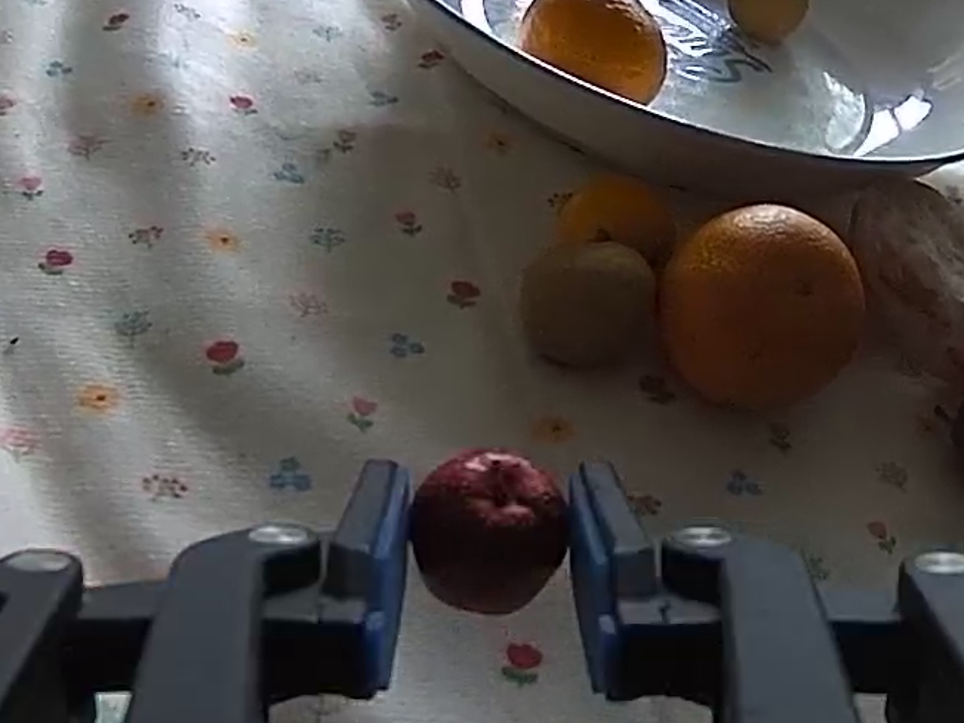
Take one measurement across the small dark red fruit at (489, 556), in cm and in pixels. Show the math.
Real size: about 2.1 cm
Edge pixels: (489, 451), (489, 615)
Apparent size = 615 - 451 = 164 px
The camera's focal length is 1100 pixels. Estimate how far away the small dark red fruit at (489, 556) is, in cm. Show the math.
Depth = focal length * real size / apparent size = 1100 * 2.1 / 164 = 14.1 cm
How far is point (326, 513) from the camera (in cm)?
18.8
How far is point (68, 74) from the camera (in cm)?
27.0
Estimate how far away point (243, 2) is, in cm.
31.4
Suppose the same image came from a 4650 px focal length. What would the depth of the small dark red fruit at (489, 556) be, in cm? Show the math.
Depth = focal length * real size / apparent size = 4650 * 2.1 / 164 = 59.5 cm
